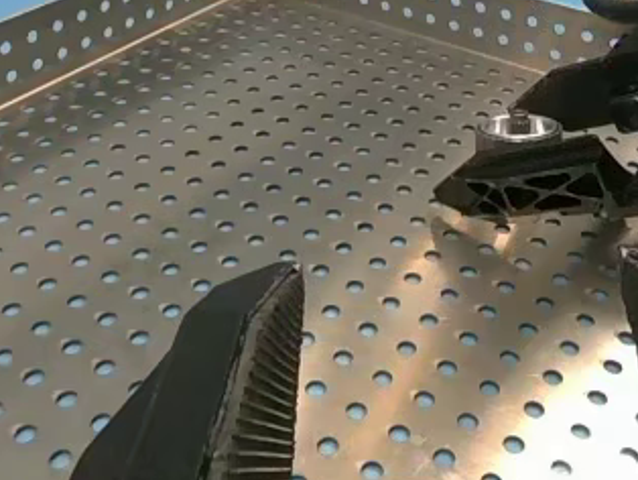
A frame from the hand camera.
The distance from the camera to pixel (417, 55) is 0.413 m.
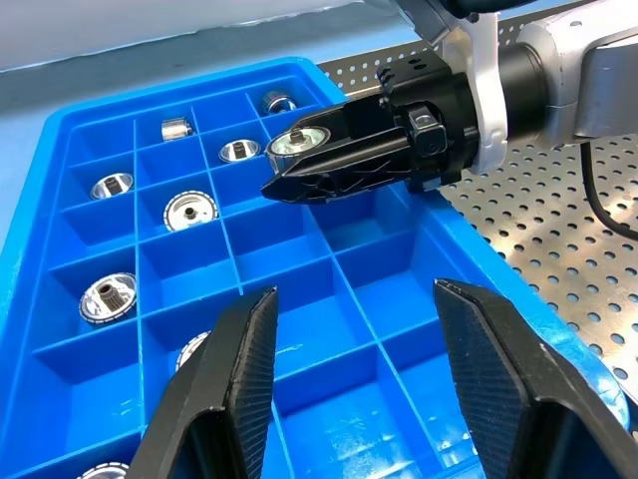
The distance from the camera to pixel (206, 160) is 0.287 m.
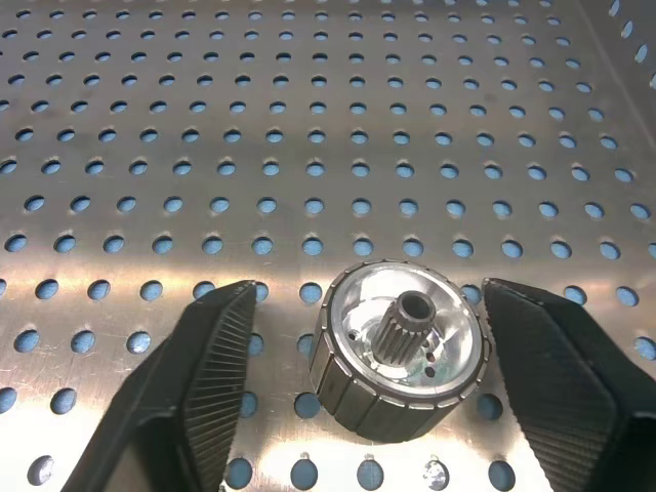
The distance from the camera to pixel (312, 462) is 0.098 m.
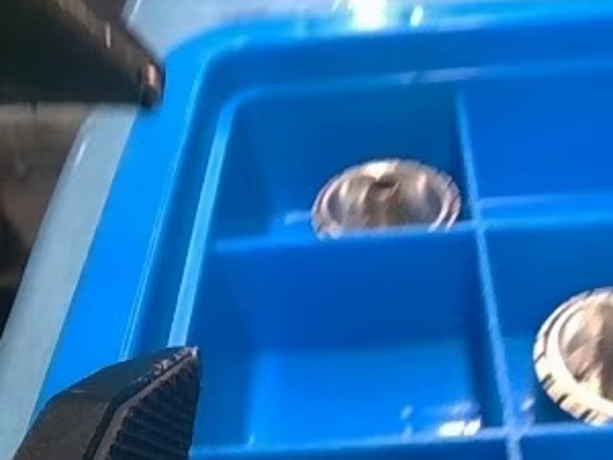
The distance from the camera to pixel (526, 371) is 0.172 m.
